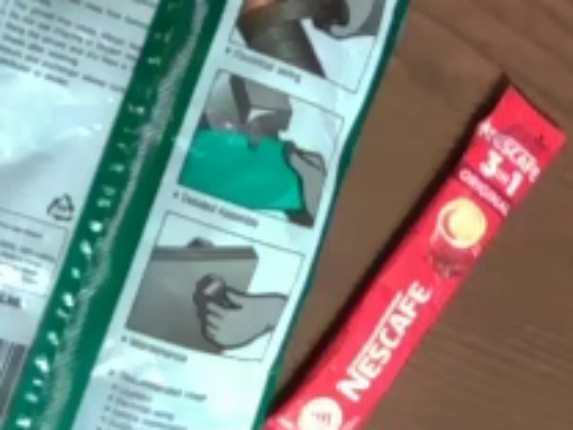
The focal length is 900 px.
Input: Tell me the distance between the surface at (4, 362) and the surface at (334, 122).
Output: 12.8 cm
Input: Estimate the camera's range to the surface at (334, 122).
Output: 29.5 cm
Input: What's the depth to the surface at (4, 362)?
Output: 27.4 cm
